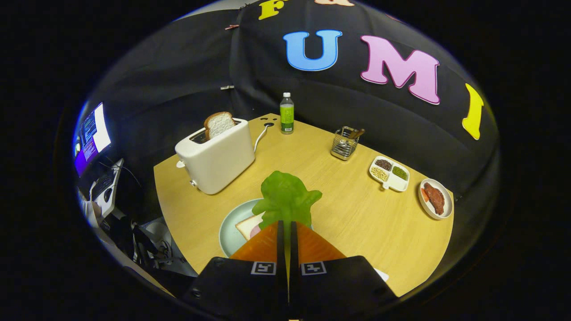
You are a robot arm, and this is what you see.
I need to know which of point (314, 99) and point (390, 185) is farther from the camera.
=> Point (314, 99)
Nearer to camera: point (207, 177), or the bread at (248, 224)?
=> The bread at (248, 224)
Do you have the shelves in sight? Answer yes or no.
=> No
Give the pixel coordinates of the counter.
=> (357, 213)
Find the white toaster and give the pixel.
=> (216, 158)
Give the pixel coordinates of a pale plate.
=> (230, 227)
